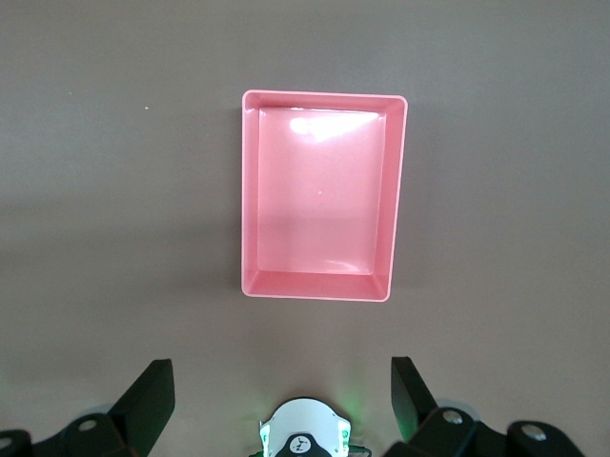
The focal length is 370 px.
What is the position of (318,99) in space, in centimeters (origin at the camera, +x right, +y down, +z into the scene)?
(1.8, -20.3, 57.2)

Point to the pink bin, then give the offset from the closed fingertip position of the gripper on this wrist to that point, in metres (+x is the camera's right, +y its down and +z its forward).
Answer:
[251,189], offset (-0.082, -0.126, 0.447)

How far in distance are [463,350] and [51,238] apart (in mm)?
830

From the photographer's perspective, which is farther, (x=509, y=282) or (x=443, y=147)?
(x=509, y=282)

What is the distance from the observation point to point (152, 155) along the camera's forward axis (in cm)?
65.7

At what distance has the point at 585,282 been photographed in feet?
2.260

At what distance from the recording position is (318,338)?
73.1cm

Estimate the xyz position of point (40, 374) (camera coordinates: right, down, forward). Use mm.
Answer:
(-562, 305, 769)

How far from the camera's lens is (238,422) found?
783 mm

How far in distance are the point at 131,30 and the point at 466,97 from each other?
57.4 centimetres

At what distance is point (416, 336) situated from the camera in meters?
0.724

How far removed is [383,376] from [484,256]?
0.311 m

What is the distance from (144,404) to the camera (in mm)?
122

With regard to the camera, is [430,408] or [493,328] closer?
[430,408]

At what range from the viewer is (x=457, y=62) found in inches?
23.91

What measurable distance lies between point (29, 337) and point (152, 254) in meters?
0.331

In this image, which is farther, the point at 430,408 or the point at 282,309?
the point at 282,309

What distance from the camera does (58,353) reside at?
0.756 m
